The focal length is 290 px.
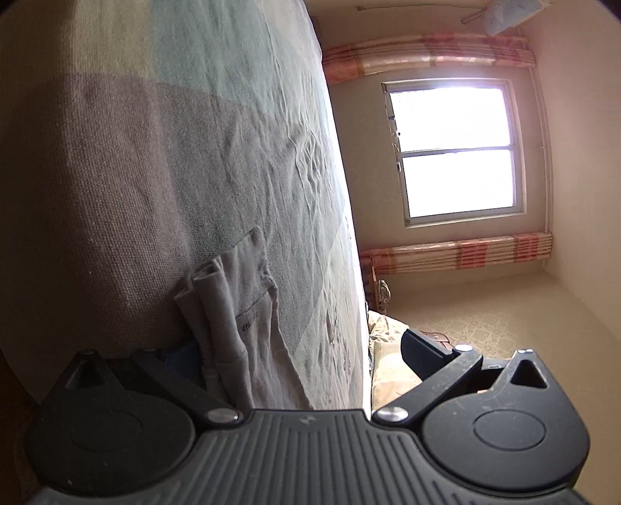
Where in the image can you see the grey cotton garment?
(233, 310)

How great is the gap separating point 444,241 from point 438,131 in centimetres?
108.2

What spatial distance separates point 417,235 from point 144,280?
2843 millimetres

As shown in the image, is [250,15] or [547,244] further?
[547,244]

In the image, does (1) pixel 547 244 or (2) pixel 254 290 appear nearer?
(2) pixel 254 290

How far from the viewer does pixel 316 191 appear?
465mm

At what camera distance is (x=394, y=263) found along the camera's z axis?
2.668m

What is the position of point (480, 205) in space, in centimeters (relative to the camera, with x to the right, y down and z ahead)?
(177.4, -57.7, 254.6)

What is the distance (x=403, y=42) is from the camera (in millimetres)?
1884

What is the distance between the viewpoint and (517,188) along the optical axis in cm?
235.7

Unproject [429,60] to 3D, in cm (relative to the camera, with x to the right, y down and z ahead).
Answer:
(105.3, -174.4, 189.2)

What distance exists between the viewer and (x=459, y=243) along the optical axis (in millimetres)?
2505

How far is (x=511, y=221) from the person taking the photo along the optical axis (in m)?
2.456

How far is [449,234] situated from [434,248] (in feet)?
0.875

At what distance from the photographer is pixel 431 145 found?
8.016 ft

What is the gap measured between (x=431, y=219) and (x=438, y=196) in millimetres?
245

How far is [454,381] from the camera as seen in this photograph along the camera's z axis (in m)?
0.073

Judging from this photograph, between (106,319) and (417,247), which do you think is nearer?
(106,319)
